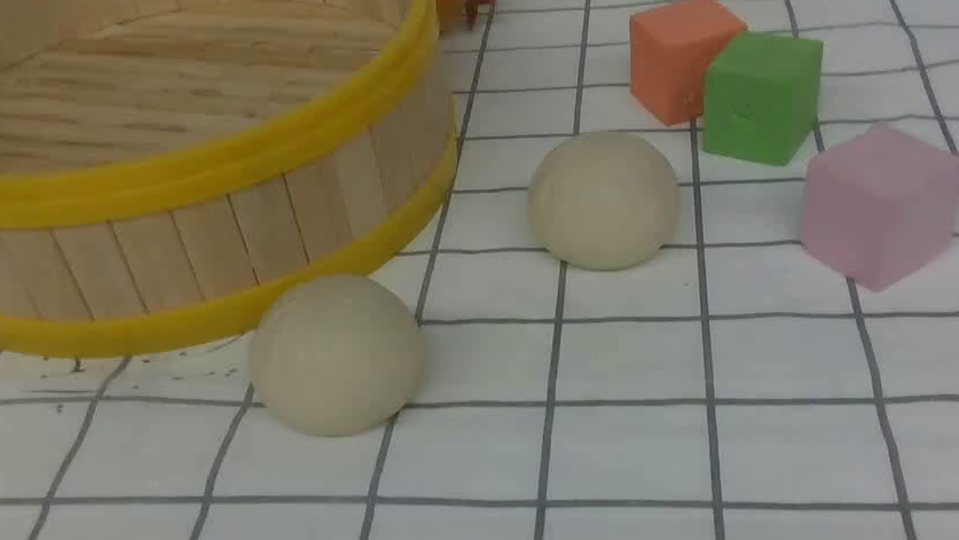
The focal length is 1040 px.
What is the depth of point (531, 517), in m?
0.285
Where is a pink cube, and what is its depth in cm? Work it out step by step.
Position in the image: (882, 206)
Endpoints: (806, 175), (952, 239)
Apparent size = sqrt((952 - 806)**2 + (239 - 175)**2) = 159 px
Actual size ~ 5.1 cm
Distance from the camera = focal length * actual size / apparent size = 1040 * 5.1 / 159 = 33.4 cm
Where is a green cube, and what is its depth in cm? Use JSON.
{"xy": [760, 95], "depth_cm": 38.0}
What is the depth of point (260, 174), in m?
0.324
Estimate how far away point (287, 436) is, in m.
0.326
